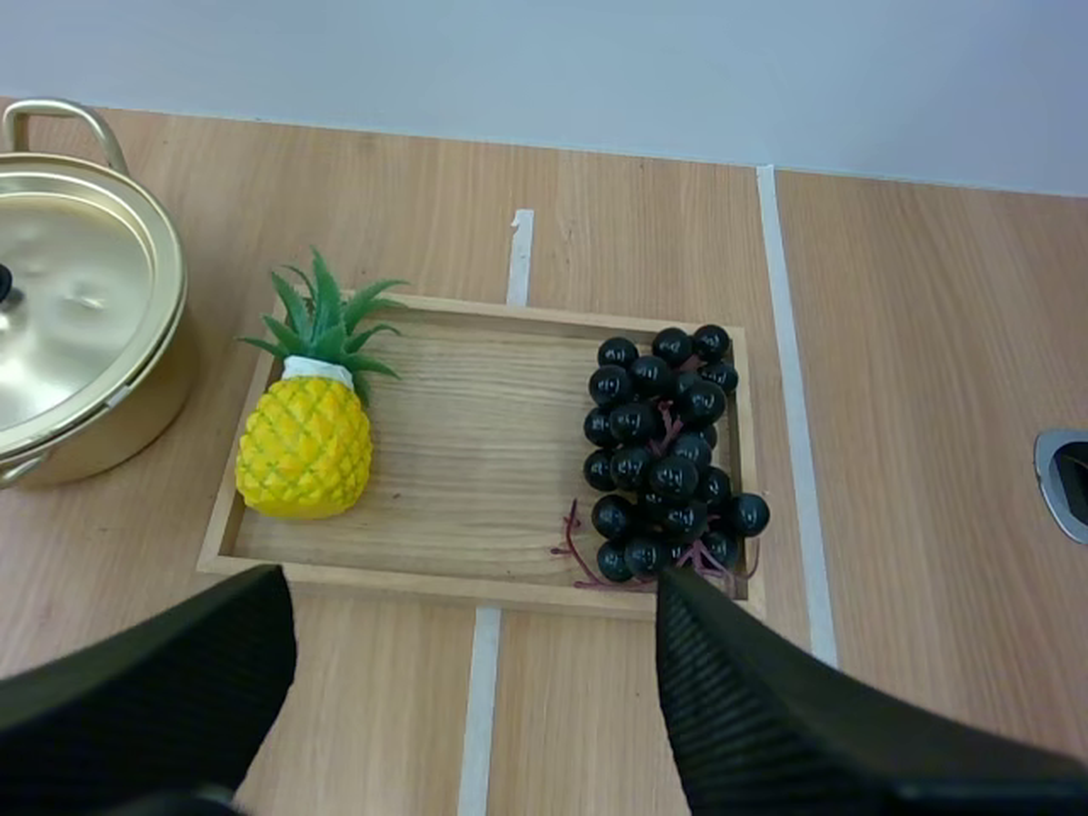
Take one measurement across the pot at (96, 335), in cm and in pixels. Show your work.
Real size ~ 17.7 cm
Opposite edges: (97, 116), (97, 471)
Apparent size = 471 - 116 = 355 px
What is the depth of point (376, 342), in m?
0.367
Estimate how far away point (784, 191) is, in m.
0.446
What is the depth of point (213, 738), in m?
0.090
